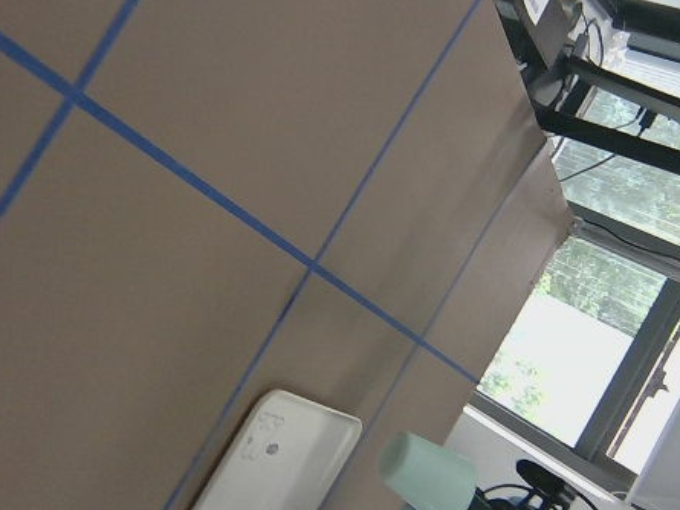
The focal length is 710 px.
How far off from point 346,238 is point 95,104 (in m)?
0.406

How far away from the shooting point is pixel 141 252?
1.993ft

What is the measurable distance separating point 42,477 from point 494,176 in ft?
2.500

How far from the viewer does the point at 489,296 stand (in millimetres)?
1323

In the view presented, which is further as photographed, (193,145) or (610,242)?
(610,242)

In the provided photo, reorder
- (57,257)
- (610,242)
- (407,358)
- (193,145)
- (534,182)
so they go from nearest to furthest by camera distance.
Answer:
(57,257), (193,145), (407,358), (534,182), (610,242)

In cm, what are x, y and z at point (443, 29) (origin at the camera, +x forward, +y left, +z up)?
(82.0, -12.0, 26.1)

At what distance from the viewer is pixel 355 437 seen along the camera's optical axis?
1.117 meters

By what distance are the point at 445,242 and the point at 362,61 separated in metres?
0.416

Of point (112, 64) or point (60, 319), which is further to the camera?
point (60, 319)

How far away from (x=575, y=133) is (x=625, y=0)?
39.3cm

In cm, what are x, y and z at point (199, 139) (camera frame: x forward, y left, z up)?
(60.1, 12.1, 9.9)

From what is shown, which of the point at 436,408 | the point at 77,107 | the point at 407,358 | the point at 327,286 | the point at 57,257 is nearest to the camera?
the point at 77,107

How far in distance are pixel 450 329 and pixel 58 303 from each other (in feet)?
2.617

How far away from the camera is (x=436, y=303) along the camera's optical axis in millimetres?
1143

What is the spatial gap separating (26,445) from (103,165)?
256 mm

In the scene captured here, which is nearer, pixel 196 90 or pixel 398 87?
pixel 196 90

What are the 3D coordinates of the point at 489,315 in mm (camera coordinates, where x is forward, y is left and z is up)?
(1363, -281, -113)

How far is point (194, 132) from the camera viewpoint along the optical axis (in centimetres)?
59.3

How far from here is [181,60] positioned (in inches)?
21.64

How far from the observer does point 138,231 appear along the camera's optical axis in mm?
593

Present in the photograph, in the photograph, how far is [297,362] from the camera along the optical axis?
0.895m

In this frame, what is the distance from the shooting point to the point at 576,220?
1.508 meters
